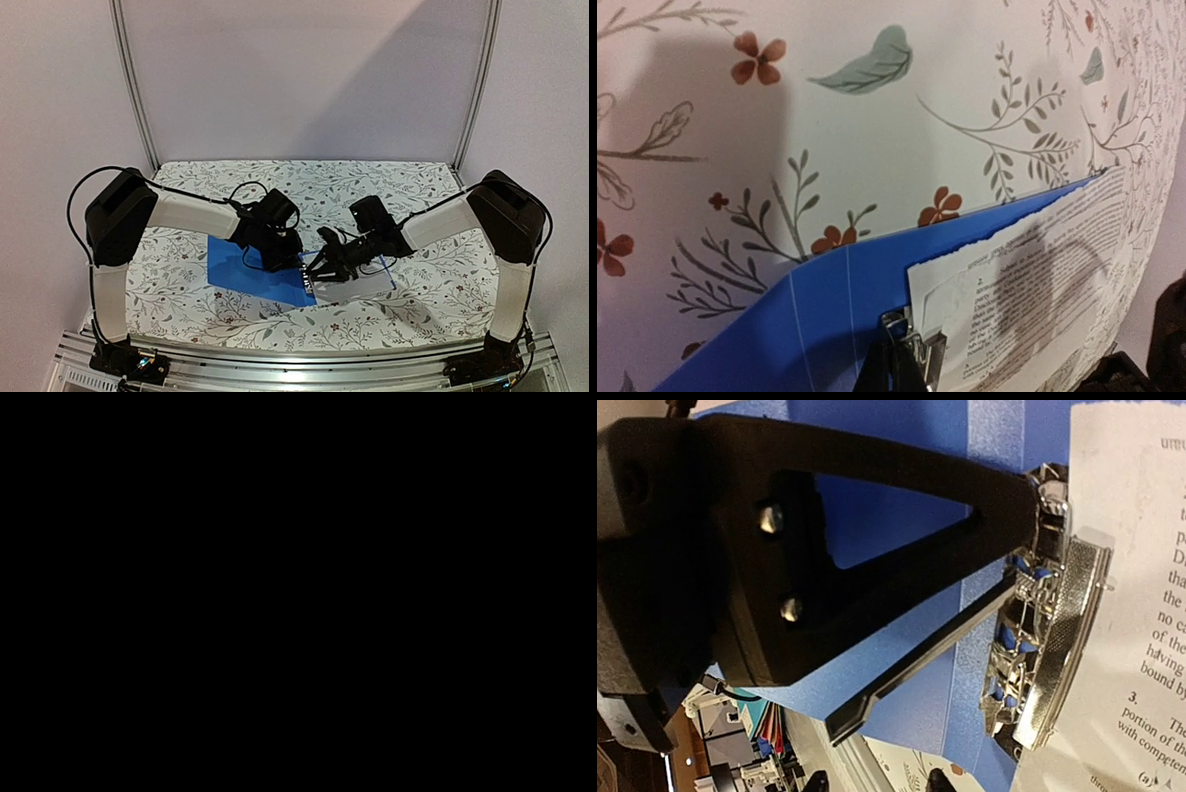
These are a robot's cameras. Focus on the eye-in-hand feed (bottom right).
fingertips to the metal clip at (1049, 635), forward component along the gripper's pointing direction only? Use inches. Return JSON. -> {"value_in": 0.5}
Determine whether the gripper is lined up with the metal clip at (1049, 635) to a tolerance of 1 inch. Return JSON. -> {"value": false}
